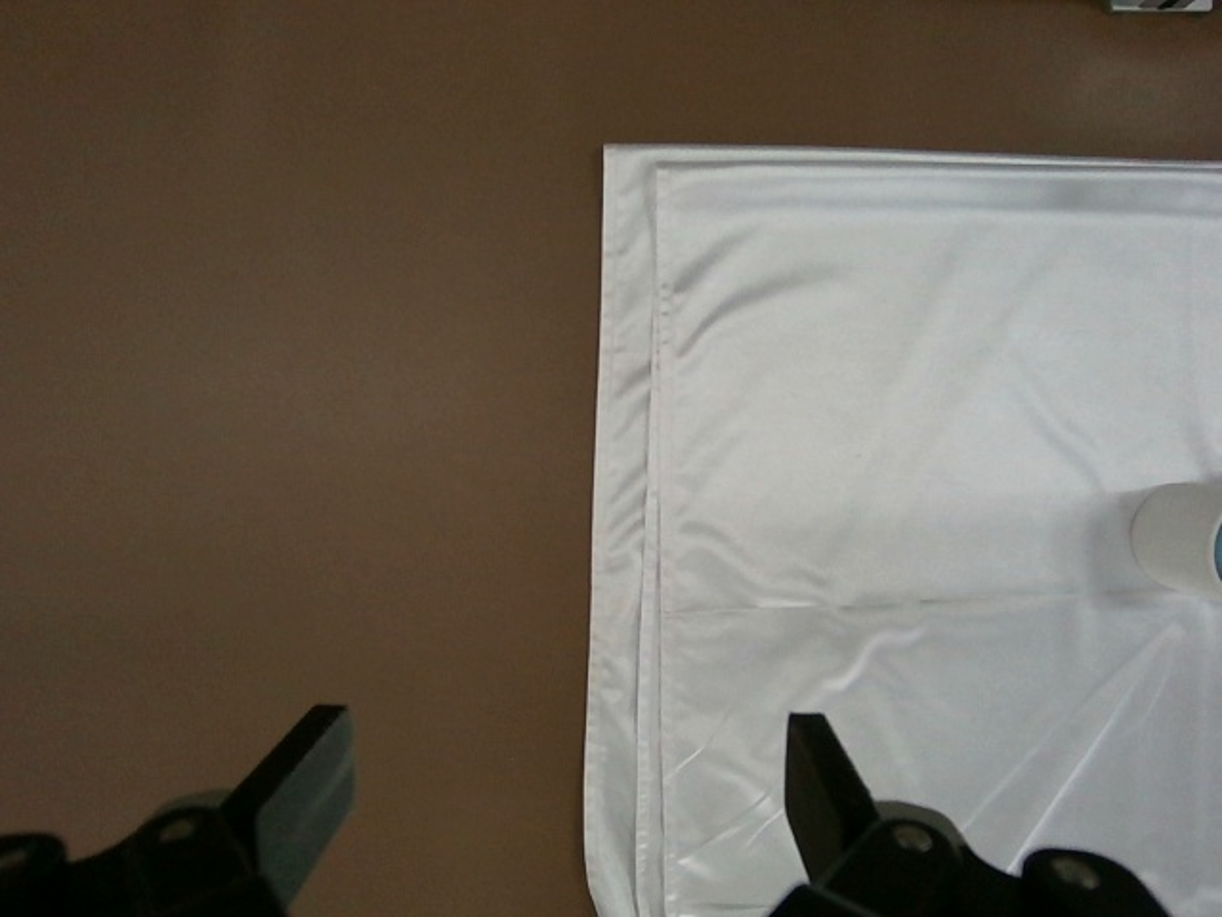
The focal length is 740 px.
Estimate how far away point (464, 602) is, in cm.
59.1
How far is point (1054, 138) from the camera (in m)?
0.589
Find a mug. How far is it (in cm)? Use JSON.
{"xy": [1173, 543], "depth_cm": 55.3}
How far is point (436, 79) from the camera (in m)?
0.580
